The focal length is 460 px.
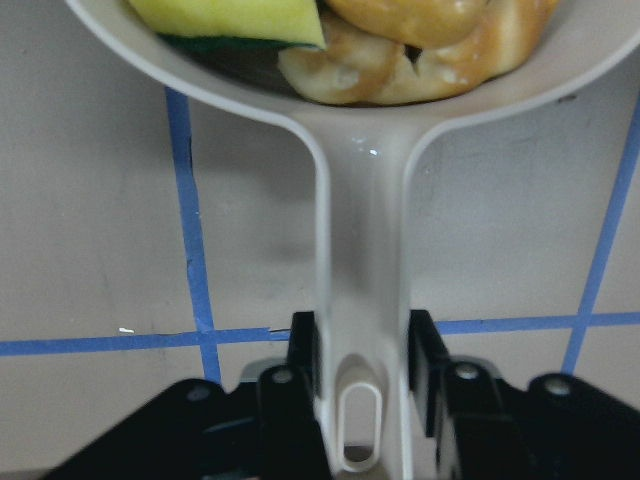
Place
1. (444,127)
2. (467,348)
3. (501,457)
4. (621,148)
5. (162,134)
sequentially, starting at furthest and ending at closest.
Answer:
1. (467,348)
2. (621,148)
3. (162,134)
4. (444,127)
5. (501,457)

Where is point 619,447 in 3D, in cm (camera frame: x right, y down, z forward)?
(5.6, 4.0, 8.8)

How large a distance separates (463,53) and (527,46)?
24 millimetres

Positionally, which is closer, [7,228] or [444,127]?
[444,127]

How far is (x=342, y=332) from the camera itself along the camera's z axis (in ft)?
0.518

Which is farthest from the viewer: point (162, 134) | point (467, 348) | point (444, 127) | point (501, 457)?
point (467, 348)

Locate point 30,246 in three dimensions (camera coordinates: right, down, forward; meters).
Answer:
(-0.151, 0.004, 0.238)

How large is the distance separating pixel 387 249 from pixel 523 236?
146mm

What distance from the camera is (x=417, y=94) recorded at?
0.548 ft

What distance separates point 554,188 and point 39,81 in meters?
0.266

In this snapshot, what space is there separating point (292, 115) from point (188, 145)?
102 millimetres

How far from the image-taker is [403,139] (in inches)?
5.72

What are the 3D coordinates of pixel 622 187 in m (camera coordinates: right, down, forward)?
(0.167, -0.029, 0.258)

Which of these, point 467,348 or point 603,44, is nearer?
point 603,44

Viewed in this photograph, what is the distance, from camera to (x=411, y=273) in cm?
26.5

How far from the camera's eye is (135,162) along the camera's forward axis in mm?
229

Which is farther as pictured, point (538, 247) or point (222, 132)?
point (538, 247)

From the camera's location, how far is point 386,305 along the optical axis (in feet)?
0.501

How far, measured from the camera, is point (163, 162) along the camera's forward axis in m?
0.230

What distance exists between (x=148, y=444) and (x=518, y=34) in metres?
0.165

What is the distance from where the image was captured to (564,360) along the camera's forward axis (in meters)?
0.299

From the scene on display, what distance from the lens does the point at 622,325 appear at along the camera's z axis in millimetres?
293

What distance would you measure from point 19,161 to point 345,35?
171 mm
